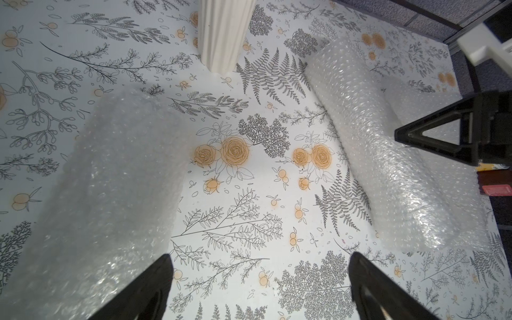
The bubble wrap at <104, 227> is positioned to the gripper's left.
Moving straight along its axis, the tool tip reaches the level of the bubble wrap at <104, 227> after 0.03 m.
